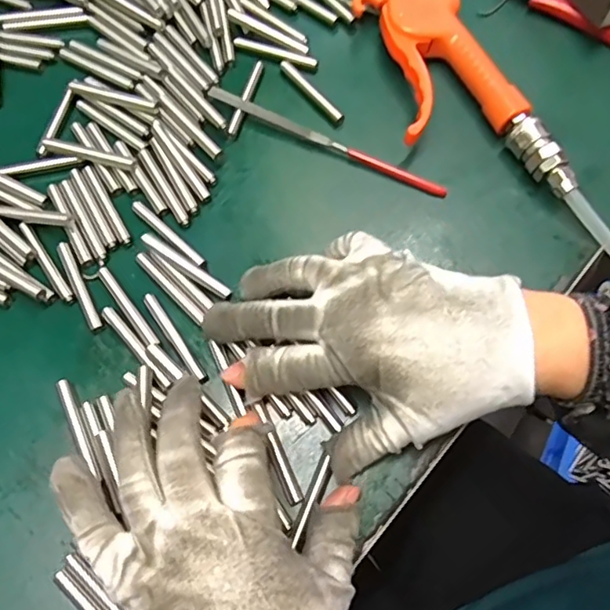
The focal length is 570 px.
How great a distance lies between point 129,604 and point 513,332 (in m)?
0.200

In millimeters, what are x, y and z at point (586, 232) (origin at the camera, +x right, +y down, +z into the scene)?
(165, -42, 331)

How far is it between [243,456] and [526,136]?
0.810 ft

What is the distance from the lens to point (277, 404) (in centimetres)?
29.5

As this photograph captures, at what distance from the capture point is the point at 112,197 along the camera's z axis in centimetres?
34.0

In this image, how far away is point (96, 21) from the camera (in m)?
0.389

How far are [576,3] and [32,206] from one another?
1.220 feet

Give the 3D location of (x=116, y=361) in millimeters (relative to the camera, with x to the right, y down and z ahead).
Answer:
(-103, 31, 309)

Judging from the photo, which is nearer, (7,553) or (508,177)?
(7,553)

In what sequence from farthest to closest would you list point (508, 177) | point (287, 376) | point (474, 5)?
point (474, 5) > point (508, 177) > point (287, 376)

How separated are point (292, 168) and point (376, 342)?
0.145m

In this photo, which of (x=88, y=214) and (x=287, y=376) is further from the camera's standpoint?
(x=88, y=214)

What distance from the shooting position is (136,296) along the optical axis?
32.0 cm

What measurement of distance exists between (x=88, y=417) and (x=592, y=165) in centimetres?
32.9

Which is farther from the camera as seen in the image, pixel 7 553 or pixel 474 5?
pixel 474 5

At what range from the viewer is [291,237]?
0.340 meters

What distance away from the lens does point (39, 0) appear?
0.393m

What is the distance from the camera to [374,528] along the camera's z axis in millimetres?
276

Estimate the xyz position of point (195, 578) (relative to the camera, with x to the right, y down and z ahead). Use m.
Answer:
(-0.043, 0.107, 0.221)

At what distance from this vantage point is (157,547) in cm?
23.2

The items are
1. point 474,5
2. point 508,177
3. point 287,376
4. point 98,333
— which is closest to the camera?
point 287,376

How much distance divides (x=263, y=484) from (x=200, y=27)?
303mm

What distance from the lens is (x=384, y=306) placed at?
0.866 ft
